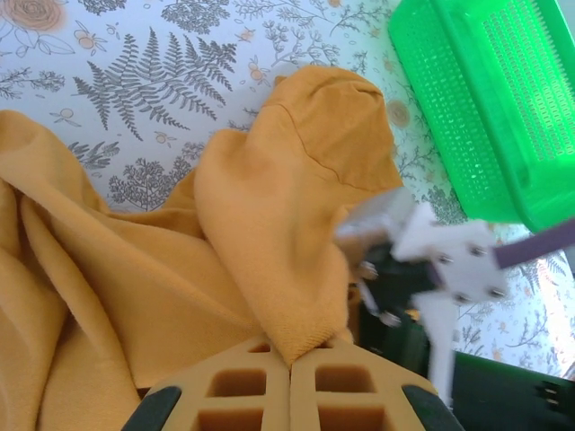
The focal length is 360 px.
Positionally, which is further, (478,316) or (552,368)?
(552,368)

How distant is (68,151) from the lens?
24.9 cm

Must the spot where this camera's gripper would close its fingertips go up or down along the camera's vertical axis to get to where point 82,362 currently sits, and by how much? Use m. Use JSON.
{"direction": "down", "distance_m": 0.055}

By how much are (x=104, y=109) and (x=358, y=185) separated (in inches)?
10.09

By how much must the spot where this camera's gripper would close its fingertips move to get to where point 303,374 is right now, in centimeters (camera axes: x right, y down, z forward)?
(0.2, -0.4, -2.6)

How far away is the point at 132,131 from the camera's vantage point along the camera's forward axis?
30.2 centimetres

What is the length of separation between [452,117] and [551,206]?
19.1cm

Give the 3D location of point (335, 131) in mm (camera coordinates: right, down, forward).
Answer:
(54, -88, 369)

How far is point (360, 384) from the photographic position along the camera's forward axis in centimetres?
7.1

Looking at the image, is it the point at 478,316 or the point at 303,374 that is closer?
the point at 303,374

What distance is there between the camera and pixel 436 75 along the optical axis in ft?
1.375

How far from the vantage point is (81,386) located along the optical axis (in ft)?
0.688

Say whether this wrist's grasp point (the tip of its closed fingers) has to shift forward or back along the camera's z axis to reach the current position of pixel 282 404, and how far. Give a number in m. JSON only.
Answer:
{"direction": "back", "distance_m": 0.035}

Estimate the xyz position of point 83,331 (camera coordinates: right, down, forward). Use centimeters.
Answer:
(-12.6, 7.3, 22.1)

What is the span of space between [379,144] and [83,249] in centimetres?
31.1

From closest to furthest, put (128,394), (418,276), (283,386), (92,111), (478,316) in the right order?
(283,386) < (418,276) < (128,394) < (92,111) < (478,316)

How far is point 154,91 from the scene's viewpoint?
317 mm

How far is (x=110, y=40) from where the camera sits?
1.007 ft

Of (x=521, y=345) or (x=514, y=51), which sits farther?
(x=514, y=51)

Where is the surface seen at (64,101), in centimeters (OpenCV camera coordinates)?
(-17.7, -9.2, 28.2)

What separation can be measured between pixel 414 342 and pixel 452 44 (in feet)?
1.116

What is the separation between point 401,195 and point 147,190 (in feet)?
0.742

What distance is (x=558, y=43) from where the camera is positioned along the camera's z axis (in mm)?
497

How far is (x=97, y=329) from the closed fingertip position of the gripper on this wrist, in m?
0.170

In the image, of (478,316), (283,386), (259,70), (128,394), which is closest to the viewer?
(283,386)

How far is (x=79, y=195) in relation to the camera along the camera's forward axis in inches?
9.32

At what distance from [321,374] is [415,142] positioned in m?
0.438
